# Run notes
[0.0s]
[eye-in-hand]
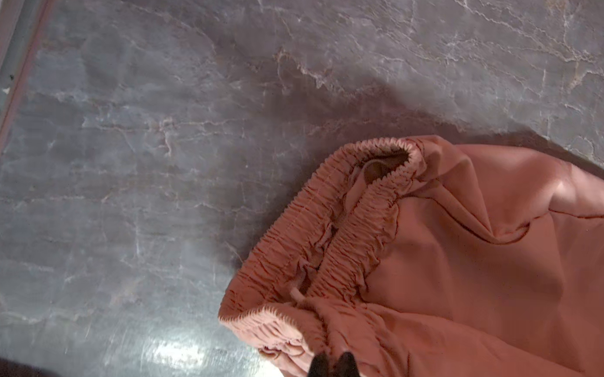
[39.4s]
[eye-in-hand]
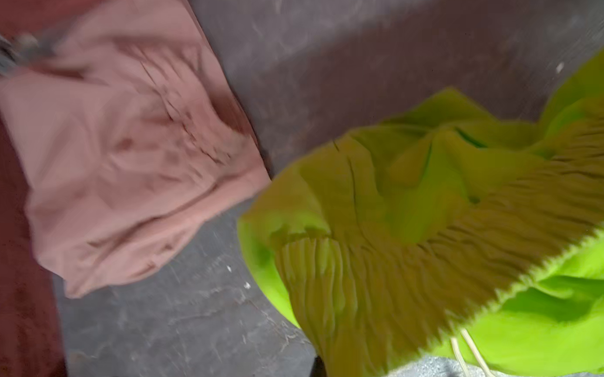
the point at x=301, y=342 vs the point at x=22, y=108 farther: point at x=22, y=108
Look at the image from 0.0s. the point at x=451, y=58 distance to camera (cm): 23.5
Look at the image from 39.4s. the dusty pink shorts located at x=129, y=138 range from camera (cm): 34.6
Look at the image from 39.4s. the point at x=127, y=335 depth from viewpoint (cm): 37.6
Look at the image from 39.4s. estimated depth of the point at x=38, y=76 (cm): 35.3
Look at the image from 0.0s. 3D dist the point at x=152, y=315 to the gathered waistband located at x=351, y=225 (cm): 15.2
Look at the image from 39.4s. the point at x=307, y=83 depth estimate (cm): 36.4
